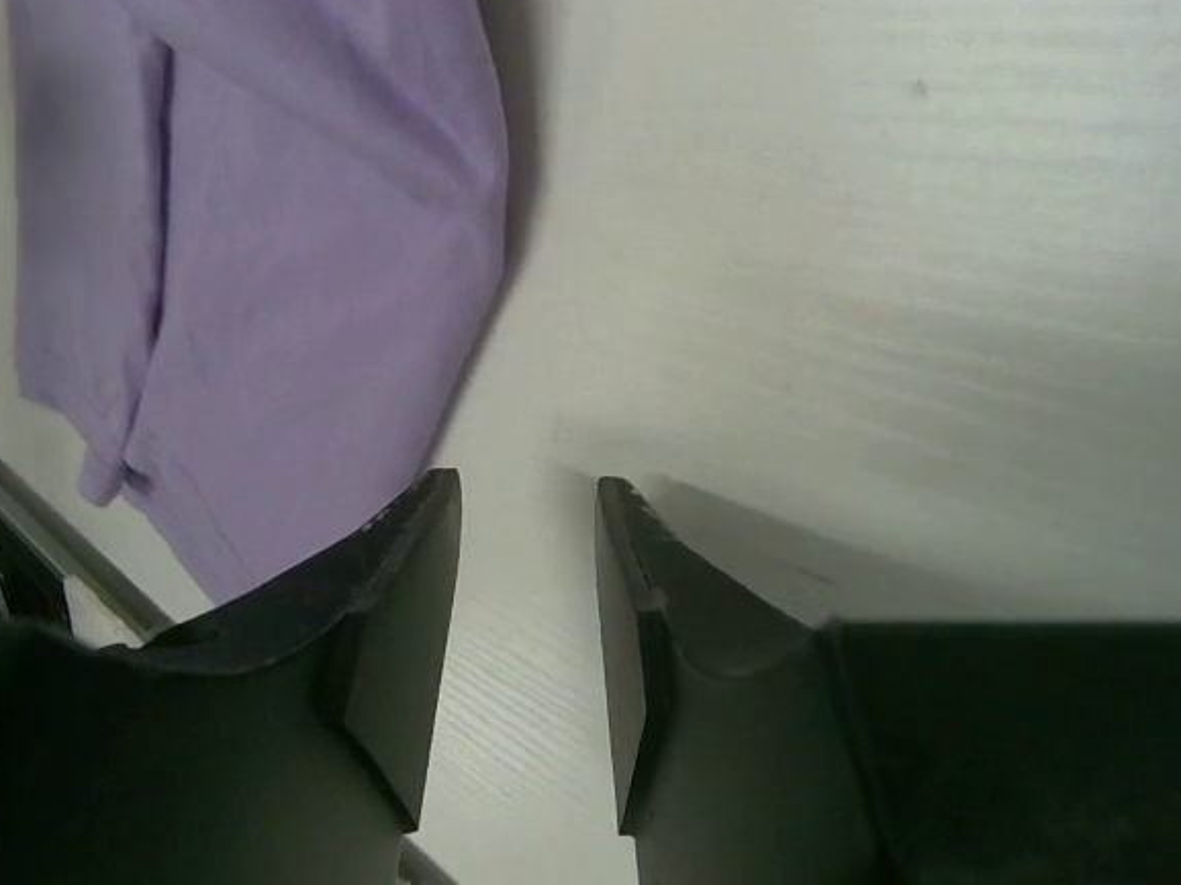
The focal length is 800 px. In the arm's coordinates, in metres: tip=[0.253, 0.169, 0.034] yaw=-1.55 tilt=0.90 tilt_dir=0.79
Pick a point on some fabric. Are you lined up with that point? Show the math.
Fabric: pixel (264, 144)
Where the gripper would land if lowered straight down: (603, 463)
Offset right in the image ≈ -0.117 m
Offset up in the image ≈ 0.064 m
Image right, in the arm's axes = (cos(yaw), sin(yaw)) = (cos(-1.55), sin(-1.55)) = (0.021, -1.000)
Image up, in the arm's axes = (-sin(yaw), cos(yaw)) = (1.000, 0.021)
Move = offset right × image right + offset up × image up = -0.117 × (0.021, -1.000) + 0.064 × (1.000, 0.021) = (0.062, 0.118) m
New position = tip + move = (0.253, 0.169) + (0.062, 0.118) = (0.315, 0.287) m
Length of the move = √(0.062² + 0.118²) = 0.133 m
Lined up (within 0.02 m)? 0.133 ≥ 0.02, so no
